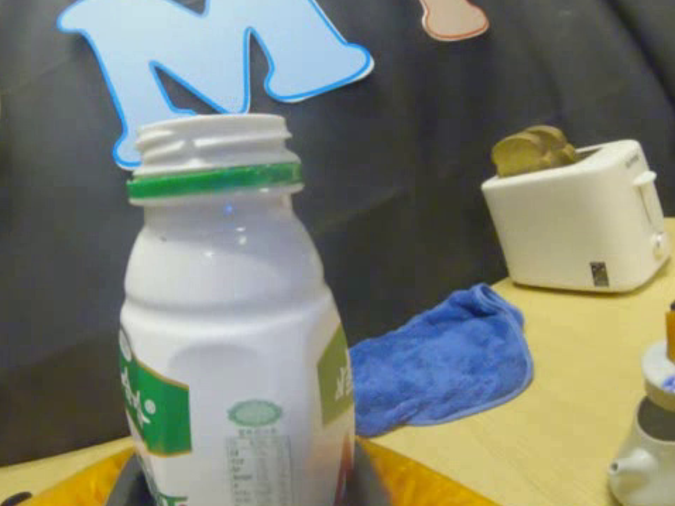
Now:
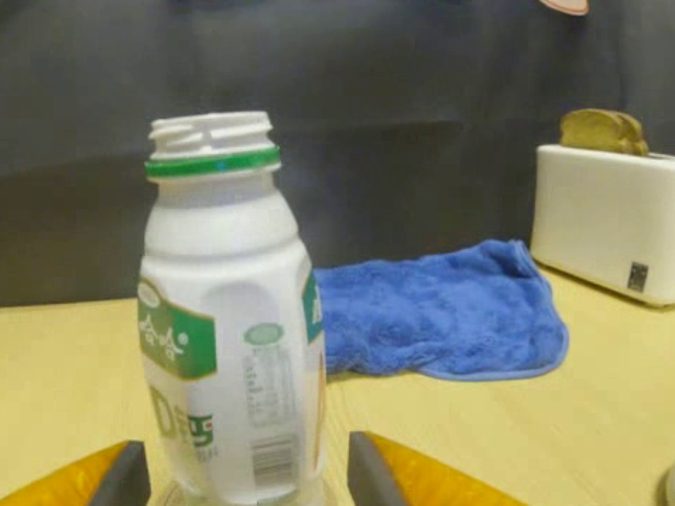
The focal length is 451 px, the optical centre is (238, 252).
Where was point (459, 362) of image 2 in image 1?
[437, 409]
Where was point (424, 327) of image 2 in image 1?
[404, 389]
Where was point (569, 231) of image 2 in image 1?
[531, 251]
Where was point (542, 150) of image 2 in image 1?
[485, 187]
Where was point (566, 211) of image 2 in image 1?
[522, 235]
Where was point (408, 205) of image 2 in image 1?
[384, 281]
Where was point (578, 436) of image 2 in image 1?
[550, 442]
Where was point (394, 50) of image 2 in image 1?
[319, 157]
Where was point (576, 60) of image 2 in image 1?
[488, 86]
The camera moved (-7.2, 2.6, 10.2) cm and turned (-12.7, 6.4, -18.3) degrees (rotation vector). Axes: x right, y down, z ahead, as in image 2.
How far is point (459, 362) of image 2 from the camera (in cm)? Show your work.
Same point in image 1: (437, 409)
Lens distortion: too large to triangulate
Depth by eye ~ 31.0 cm
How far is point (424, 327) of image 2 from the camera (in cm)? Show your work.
Same point in image 1: (404, 389)
Lens distortion: too large to triangulate
Depth by eye ~ 33.9 cm
